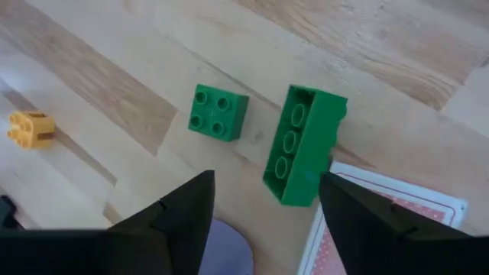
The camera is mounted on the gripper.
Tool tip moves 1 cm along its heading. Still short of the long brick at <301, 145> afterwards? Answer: Yes.
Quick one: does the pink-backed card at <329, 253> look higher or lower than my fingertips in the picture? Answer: Lower.
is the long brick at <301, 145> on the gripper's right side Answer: Yes.
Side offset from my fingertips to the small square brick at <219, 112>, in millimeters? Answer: 27 mm left.
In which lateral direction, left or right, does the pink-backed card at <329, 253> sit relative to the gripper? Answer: Right.
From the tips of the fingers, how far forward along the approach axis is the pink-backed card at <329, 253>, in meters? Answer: Around 0.018 m.
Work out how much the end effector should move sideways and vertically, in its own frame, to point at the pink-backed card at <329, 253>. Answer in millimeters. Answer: 40 mm right / 61 mm down.
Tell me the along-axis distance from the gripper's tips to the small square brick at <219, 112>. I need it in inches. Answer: Around 2.4 in.
